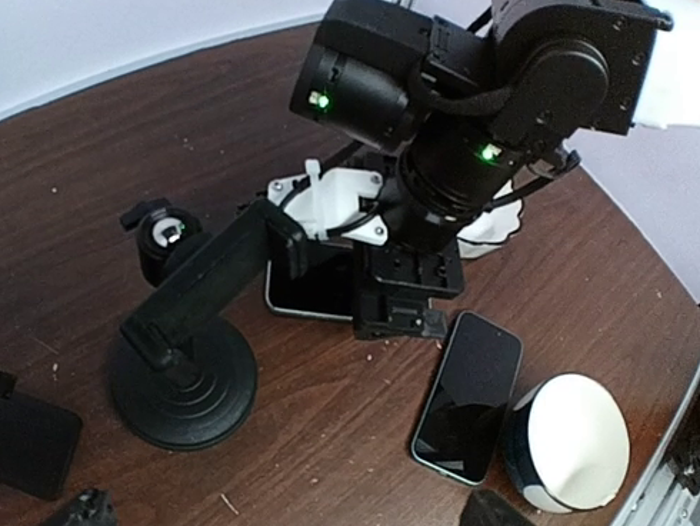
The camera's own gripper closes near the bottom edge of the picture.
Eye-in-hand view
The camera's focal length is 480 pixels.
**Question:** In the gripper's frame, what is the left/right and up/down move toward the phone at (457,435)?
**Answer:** Right: 137 mm, then down: 182 mm

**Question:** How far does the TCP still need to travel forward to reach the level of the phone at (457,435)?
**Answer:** About 210 mm

